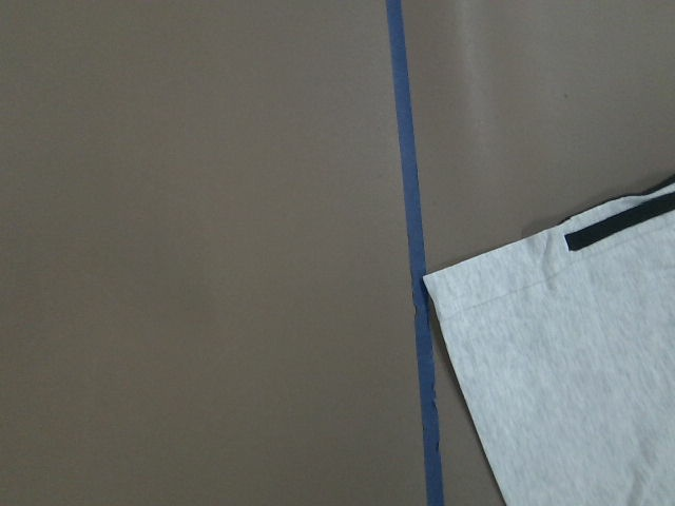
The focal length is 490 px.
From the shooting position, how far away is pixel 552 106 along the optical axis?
1.102 ft

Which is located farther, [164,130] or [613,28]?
[613,28]

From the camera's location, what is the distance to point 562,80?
34.1cm

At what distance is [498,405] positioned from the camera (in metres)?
0.289

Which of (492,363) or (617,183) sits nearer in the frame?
(492,363)

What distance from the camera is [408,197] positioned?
0.300 m

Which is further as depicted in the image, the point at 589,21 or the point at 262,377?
the point at 589,21

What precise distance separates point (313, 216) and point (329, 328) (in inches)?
2.56

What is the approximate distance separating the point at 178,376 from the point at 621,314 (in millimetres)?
276

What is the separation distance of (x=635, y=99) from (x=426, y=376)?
0.255m

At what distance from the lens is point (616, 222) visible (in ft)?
1.074

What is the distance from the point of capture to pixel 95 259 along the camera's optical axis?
0.836 feet

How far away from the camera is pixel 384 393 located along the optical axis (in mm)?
277

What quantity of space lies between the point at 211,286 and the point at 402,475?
0.488ft

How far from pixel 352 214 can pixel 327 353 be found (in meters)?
0.082

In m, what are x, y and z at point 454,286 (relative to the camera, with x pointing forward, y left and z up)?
(0.293, -0.069, -0.018)

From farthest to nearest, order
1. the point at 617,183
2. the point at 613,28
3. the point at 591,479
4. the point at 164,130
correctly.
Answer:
the point at 613,28
the point at 617,183
the point at 591,479
the point at 164,130

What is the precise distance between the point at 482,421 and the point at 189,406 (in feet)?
0.542

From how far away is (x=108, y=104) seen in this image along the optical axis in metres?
0.269

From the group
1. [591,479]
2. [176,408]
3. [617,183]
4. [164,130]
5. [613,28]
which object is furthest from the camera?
[613,28]

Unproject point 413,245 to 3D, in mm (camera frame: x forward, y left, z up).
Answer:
(296, -46, 6)

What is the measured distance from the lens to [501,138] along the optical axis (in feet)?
1.057

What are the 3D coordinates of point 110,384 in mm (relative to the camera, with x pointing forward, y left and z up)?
(247, 115, -65)
